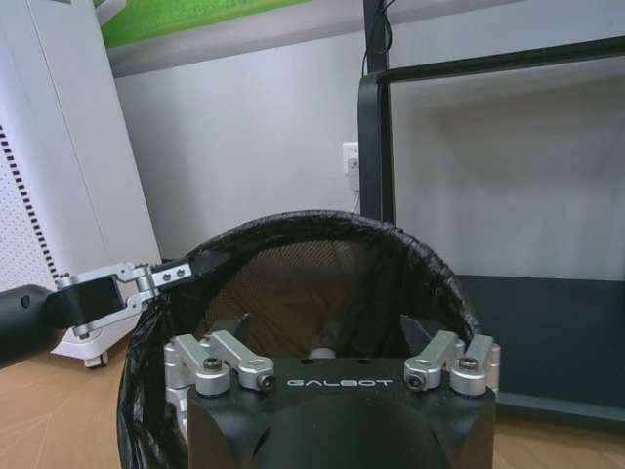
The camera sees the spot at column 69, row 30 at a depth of 80.3 cm.
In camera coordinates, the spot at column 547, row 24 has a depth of 77.3 cm.
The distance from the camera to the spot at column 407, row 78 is 64.3 cm.
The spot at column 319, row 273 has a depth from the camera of 33.1 cm.
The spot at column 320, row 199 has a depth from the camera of 109.8 cm.
